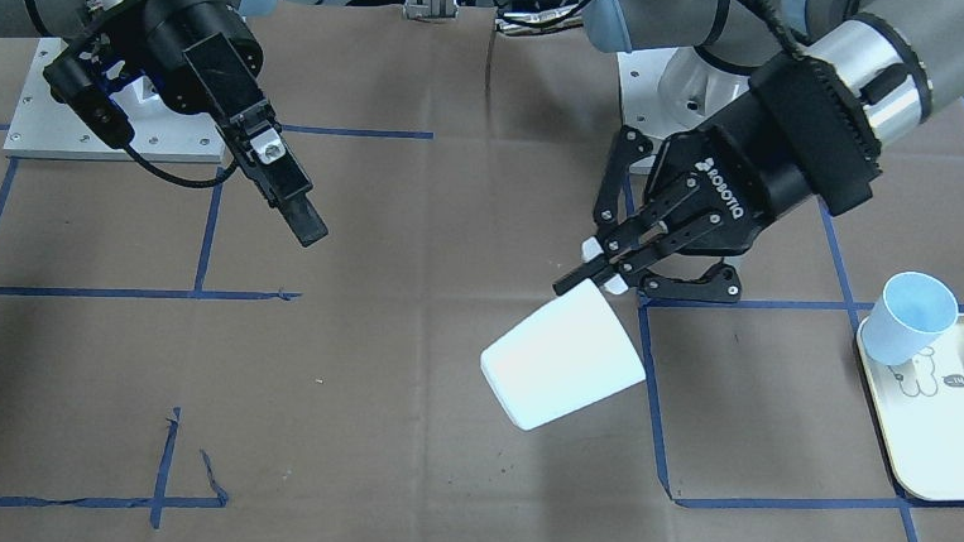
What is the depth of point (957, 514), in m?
0.871
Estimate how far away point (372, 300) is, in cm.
96.3
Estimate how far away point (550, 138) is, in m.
1.097
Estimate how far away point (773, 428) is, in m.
0.910
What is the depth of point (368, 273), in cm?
98.8
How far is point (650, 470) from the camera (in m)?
0.882
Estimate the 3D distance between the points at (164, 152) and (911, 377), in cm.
88.8
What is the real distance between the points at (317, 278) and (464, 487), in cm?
29.8
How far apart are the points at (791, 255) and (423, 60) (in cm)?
53.1
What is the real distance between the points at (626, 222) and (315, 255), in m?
0.540
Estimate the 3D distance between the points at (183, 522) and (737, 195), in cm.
58.9
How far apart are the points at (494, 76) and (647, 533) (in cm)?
63.0
